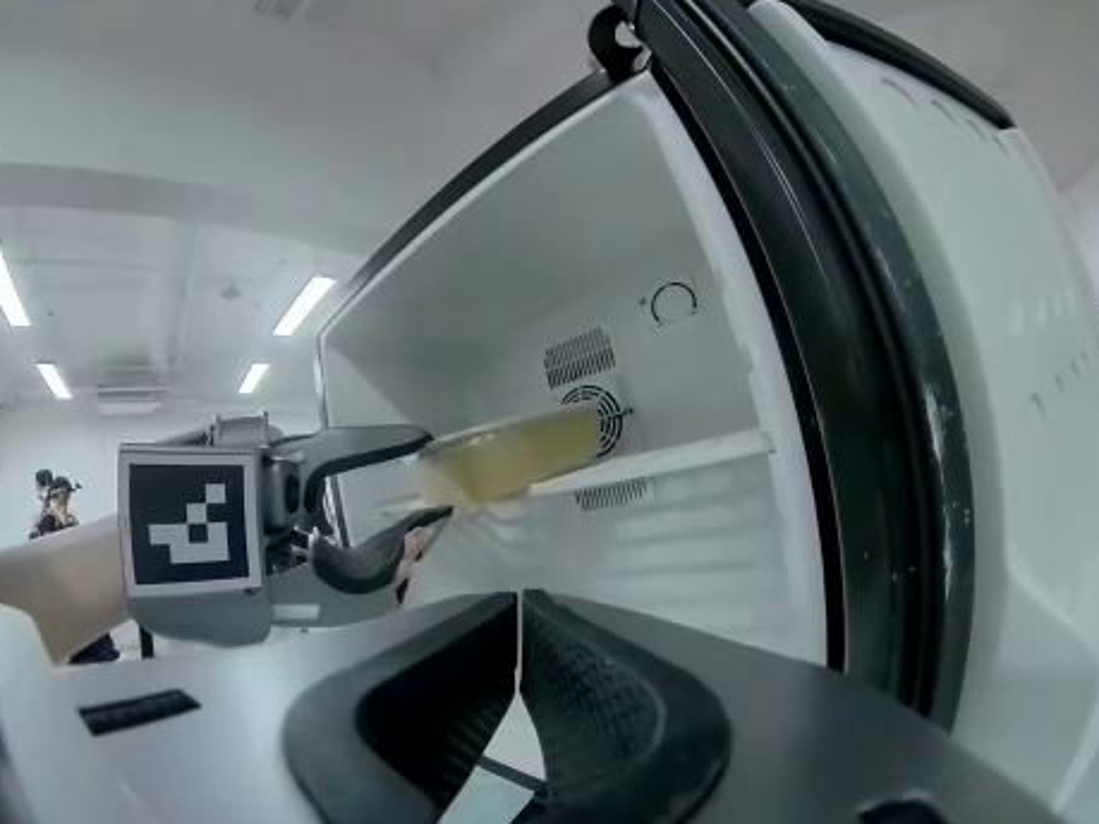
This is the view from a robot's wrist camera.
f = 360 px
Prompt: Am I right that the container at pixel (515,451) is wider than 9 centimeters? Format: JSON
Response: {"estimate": false}

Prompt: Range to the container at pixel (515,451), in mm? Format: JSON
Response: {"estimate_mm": 240}

